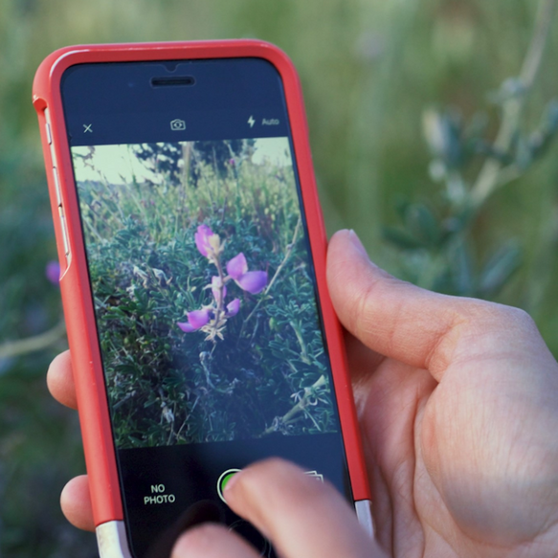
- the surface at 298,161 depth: 15.7 inches
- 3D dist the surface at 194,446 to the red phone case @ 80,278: 2.3 inches
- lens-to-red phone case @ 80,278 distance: 14.8 inches
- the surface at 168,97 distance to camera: 15.6 inches
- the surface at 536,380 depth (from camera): 13.5 inches
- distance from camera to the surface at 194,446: 14.4 inches
